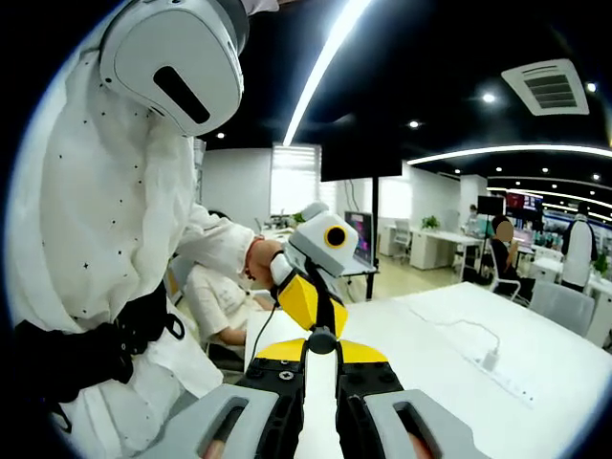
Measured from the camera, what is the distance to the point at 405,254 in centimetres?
430.3

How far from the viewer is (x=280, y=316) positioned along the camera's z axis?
2.135ft

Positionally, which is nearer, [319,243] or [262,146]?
[319,243]

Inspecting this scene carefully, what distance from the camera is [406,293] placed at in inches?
106.06

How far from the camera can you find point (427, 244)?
356.1 centimetres

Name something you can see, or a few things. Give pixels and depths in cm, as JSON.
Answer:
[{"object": "stopper", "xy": [322, 338], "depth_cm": 11.3}]

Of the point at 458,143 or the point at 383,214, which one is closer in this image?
the point at 458,143

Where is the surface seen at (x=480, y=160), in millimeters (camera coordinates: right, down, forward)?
(4215, -2163, 3606)

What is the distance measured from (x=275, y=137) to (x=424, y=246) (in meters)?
3.844

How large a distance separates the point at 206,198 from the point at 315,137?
2752 mm

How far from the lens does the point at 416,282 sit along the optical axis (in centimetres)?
309.8

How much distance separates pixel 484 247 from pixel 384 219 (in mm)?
2604

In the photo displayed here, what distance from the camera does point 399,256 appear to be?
4.437 m

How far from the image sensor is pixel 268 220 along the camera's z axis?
4113mm

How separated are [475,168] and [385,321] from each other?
6.006 meters

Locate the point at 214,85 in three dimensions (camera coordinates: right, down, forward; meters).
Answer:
(-0.075, -0.117, 0.101)

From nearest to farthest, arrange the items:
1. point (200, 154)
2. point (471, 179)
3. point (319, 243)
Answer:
point (319, 243)
point (200, 154)
point (471, 179)

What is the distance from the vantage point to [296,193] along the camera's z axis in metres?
4.509
